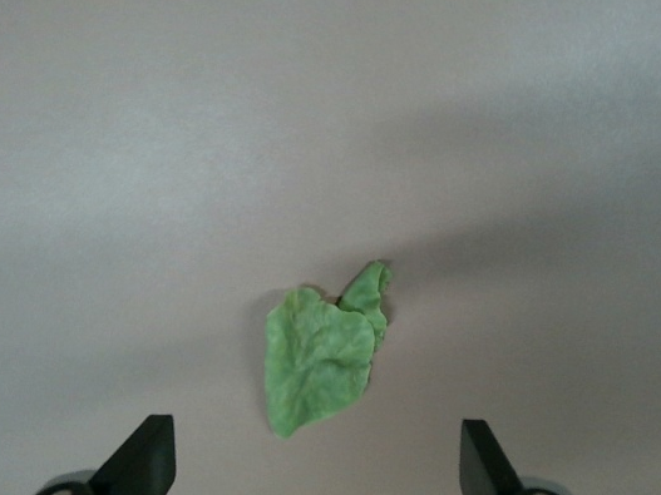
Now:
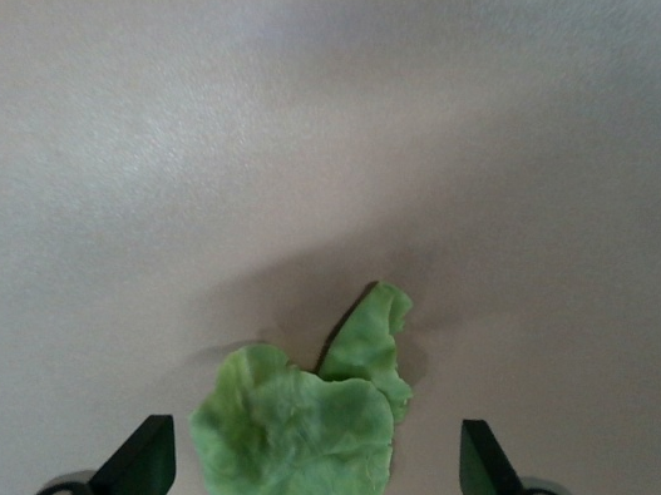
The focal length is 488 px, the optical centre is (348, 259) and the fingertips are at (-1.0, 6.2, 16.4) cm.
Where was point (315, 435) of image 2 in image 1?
[330, 342]
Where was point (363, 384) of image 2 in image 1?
[360, 316]
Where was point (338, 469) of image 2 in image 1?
[338, 372]
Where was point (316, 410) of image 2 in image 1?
[332, 328]
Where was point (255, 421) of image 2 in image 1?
[297, 331]
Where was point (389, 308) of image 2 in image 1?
[379, 275]
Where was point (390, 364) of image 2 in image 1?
[376, 307]
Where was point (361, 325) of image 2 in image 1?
[363, 283]
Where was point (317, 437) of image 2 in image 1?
[331, 344]
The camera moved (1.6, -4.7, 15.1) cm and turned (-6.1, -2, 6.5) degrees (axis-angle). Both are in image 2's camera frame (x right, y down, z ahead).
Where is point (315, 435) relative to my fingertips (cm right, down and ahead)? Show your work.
Same point in image 1: (330, 342)
Lens distortion: small
Without the rotation = (330, 342) rotated by (6.1, 2, -6.5) degrees = (354, 290)
Disparity in y = 290 - 435 = -145 px
Pixels from centre = 290 - 259 = 31 px
Depth = (focal length · move down - pixels from centre · move ahead) / disparity = (488 · (-4.7) - 31 · 15.1) / (-145) = (-2293.6 - 468.1) / (-145) = -2761.7 / (-145) = 19.0 cm
Right of the camera = (x - centre x) · depth / focal length = (315 - 348) · 19.0 / 488 = -1.3 cm
Down from the camera = (y - centre y) · depth / focal length = (435 - 259) · 19.0 / 488 = 6.9 cm
Offset = (right, down, depth) - fingertips = (-1.3, 6.9, 19.0) - (-1.0, 6.2, 16.4) = (-0.3, 0.7, 2.6) cm
Would the fingertips close on that exact spot? no
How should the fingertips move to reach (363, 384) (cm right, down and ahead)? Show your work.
Same point in image 1: (360, 316)
Lens distortion: small
Without the rotation = (360, 316) rotated by (6.1, 2, -6.5) degrees = (380, 261)
Disparity in y = 261 - 384 = -123 px
Pixels from centre = 261 - 259 = 2 px
Depth = (focal length · move down - pixels from centre · move ahead) / disparity = (488 · (-4.7) - 2 · 15.1) / (-123) = (-2293.6 - 30.2) / (-123) = -2323.8 / (-123) = 18.9 cm
Right of the camera = (x - centre x) · depth / focal length = (363 - 348) · 18.9 / 488 = 0.6 cm
Down from the camera = (y - centre y) · depth / focal length = (384 - 259) · 18.9 / 488 = 4.8 cm
Offset = (right, down, depth) - fingertips = (0.6, 4.8, 18.9) - (-1.0, 6.2, 16.4) = (1.6, -1.4, 2.5) cm
Would the fingertips close on that exact spot? no
